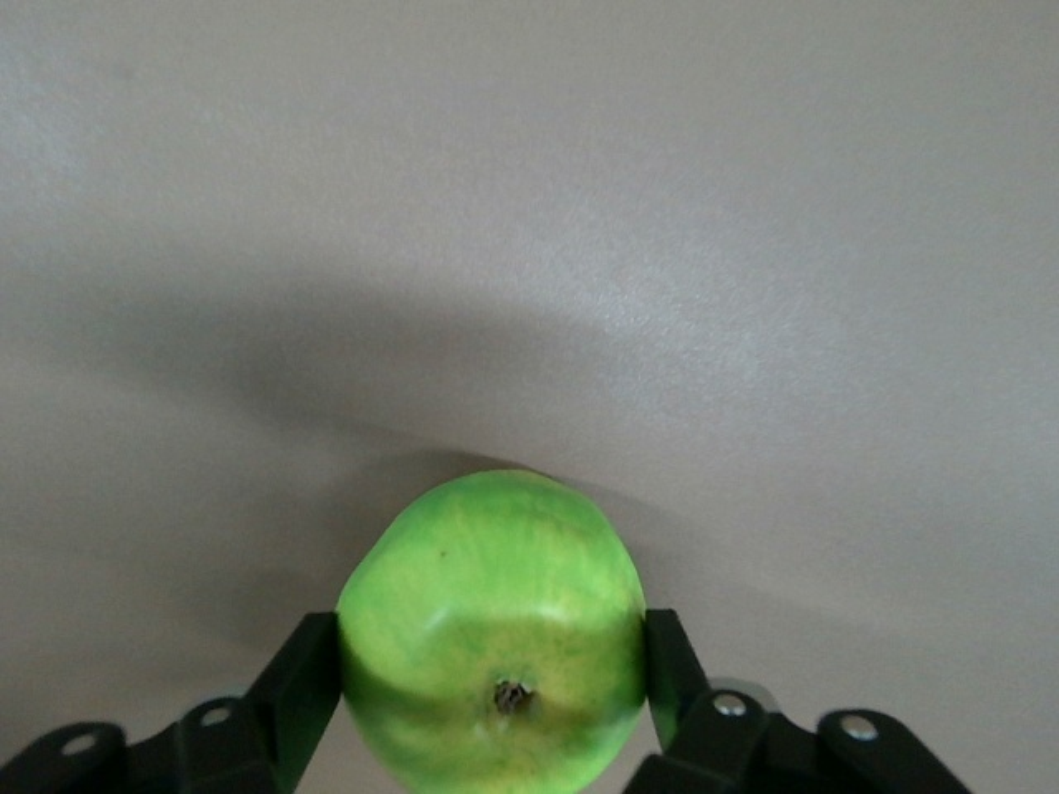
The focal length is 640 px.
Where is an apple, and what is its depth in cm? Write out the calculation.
Location: (490, 612)
Edges: (340, 631), (641, 631)
Apparent size = 641 − 340 = 301 px
Actual size ≈ 6.6 cm
Distance from the camera = focal length × actual size / apparent size = 640 × 6.6 / 301 = 14.0 cm
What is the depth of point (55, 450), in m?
0.186
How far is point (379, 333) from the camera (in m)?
0.186
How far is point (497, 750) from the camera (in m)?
0.129
